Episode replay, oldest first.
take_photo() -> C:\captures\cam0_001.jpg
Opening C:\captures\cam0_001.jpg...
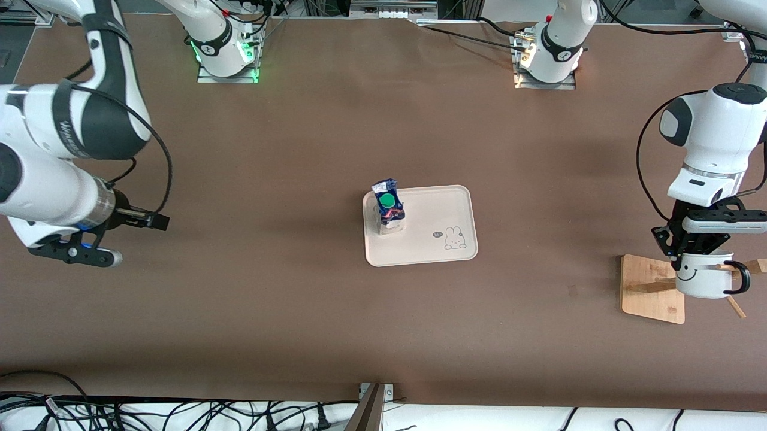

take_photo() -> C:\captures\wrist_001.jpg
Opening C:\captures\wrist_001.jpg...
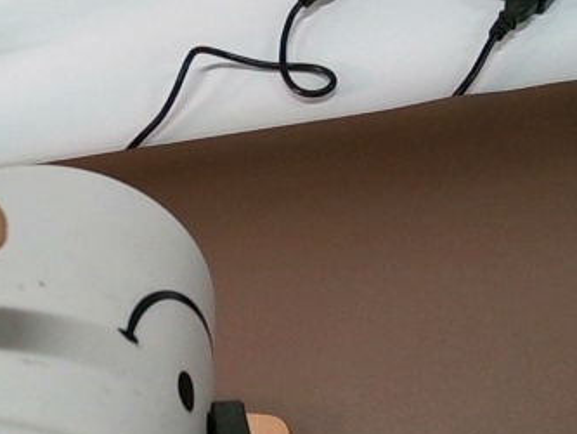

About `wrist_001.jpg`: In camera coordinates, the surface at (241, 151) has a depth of 0.51 metres.
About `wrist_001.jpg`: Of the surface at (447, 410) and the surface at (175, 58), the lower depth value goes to the surface at (447, 410).
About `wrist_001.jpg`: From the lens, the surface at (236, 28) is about 0.59 metres away.
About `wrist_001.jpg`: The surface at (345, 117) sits 0.52 metres from the camera.
